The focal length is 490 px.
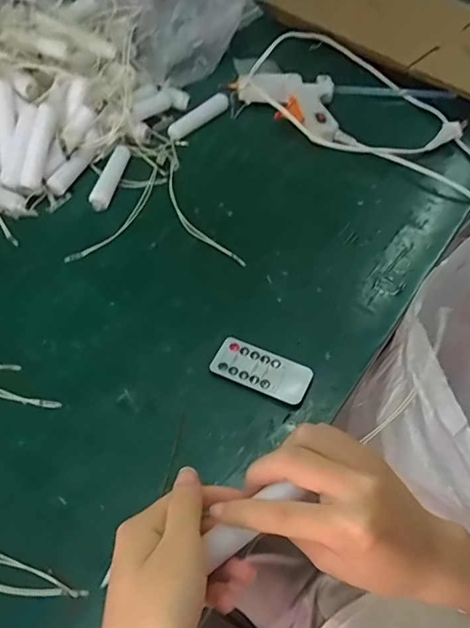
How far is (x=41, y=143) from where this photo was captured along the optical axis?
1.801ft

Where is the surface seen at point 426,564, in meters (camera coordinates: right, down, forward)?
(0.105, 0.138, 0.254)

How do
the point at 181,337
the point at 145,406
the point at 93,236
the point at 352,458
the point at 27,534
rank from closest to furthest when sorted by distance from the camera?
1. the point at 352,458
2. the point at 27,534
3. the point at 145,406
4. the point at 181,337
5. the point at 93,236

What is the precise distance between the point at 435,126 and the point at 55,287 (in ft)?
1.627

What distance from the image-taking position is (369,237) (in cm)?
52.2

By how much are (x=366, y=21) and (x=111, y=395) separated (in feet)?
2.538

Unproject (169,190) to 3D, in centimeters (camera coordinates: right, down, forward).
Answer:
(-7.2, -13.4, 57.4)

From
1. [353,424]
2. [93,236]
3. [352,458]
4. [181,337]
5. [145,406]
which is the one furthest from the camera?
[353,424]

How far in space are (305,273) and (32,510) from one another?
31.3 cm

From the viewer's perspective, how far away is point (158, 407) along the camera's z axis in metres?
0.409

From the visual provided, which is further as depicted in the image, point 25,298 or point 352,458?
point 25,298

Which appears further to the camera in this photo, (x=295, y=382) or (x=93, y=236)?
(x=93, y=236)

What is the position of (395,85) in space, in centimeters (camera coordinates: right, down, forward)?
(21.6, -30.3, 69.4)

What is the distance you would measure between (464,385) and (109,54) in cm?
65.7

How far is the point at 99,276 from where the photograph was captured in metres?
0.498

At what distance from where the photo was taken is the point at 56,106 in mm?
574

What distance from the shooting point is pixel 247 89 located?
0.654m

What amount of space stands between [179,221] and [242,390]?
0.216 metres

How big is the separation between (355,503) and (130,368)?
0.253m

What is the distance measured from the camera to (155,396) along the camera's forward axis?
1.362ft

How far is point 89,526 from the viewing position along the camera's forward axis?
13.84 inches

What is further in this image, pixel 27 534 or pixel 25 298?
pixel 25 298

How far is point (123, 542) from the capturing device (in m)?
0.258
